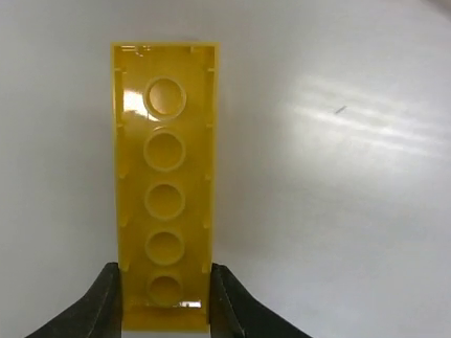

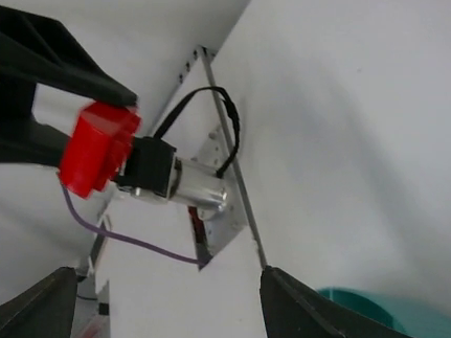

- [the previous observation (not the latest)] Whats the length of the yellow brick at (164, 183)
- 0.092 m
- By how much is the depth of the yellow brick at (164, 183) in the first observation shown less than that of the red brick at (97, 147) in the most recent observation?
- 0.045 m
